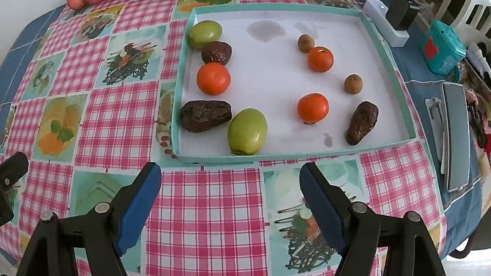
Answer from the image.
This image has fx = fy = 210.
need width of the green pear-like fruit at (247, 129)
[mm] 38
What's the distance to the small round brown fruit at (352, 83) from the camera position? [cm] 23.0
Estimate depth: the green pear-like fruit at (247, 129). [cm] 19.9
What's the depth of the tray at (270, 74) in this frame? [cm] 26.6
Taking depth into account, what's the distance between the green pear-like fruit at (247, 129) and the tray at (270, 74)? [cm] 10.0
